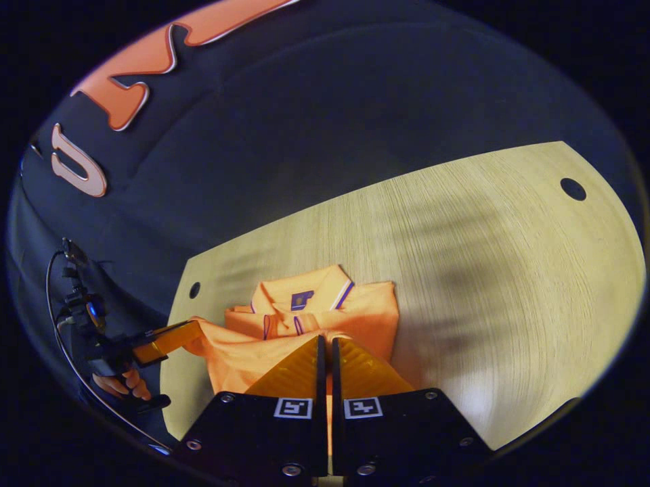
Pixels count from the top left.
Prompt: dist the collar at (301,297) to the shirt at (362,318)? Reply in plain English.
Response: In the real scene, the collar at (301,297) and the shirt at (362,318) are separated by 10.3 cm, point to point.

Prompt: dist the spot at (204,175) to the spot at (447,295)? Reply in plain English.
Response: In the real scene, the spot at (204,175) and the spot at (447,295) are separated by 40.6 cm, point to point.

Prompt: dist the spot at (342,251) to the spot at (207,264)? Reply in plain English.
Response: In the real scene, the spot at (342,251) and the spot at (207,264) are separated by 38.9 cm, point to point.

